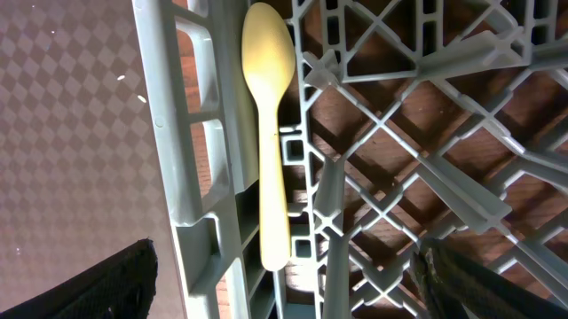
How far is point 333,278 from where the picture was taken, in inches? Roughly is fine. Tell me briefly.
In camera coordinates, point 333,278 has a depth of 6 in.
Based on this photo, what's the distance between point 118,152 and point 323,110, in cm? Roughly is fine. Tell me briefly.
The estimated distance from point 323,110 to point 118,152 is 16 cm.
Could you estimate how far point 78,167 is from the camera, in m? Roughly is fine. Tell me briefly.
Point 78,167 appears at a camera distance of 0.23 m.
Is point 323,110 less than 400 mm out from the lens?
Yes.
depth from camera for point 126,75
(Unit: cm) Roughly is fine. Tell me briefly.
Relative to the camera, point 126,75 sits at a depth of 21 cm.
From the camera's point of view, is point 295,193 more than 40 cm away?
No.
